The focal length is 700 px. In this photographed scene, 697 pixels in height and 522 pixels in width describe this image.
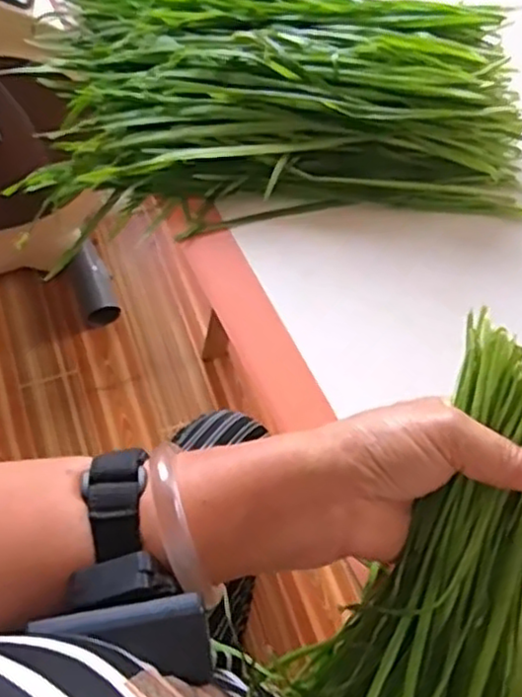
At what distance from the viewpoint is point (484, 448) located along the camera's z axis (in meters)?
0.307

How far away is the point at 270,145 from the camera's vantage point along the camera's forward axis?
46.5cm

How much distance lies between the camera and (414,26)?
0.488m

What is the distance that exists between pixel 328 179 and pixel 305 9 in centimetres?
13.0

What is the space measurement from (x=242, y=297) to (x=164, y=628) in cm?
24.8

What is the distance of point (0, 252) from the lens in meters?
1.200

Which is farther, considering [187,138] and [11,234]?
[11,234]

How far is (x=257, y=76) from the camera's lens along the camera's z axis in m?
0.470

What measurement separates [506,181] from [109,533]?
358mm

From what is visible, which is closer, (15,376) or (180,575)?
(180,575)

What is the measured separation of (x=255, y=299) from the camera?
0.475 meters

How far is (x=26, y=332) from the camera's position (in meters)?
1.192

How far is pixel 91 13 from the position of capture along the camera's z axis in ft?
1.772

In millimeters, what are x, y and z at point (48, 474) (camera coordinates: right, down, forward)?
(-92, 55, 308)

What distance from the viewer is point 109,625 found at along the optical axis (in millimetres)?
269

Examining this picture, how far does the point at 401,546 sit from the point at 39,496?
164 millimetres

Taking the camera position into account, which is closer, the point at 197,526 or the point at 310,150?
the point at 197,526

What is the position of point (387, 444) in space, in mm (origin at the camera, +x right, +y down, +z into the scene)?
(55, 42, 308)

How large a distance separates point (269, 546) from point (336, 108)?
290 mm

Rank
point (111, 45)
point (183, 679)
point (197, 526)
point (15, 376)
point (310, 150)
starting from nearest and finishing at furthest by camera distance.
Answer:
point (183, 679)
point (197, 526)
point (310, 150)
point (111, 45)
point (15, 376)

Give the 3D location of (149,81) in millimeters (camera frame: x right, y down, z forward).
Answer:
(-77, -184, 485)

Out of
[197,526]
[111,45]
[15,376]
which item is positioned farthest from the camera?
[15,376]

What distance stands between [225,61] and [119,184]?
111 millimetres
